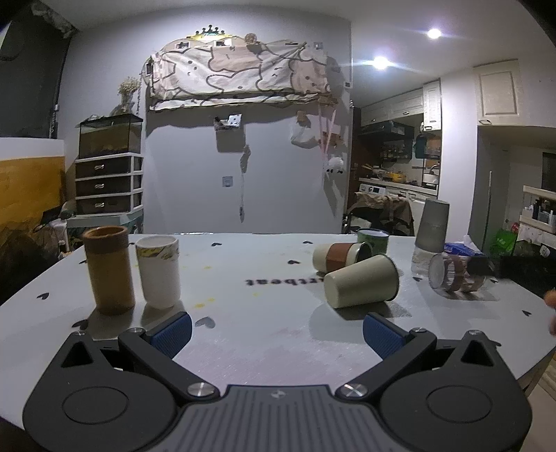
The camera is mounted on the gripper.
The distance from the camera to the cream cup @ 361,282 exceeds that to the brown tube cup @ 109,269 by 6.5 centimetres.
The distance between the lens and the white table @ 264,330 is 32.9 centimetres.
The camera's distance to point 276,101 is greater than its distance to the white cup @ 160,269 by 83.0 centimetres.
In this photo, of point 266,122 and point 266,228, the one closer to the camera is point 266,122.
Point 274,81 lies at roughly 112.0 centimetres from the camera.
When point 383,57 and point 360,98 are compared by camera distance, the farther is point 360,98.
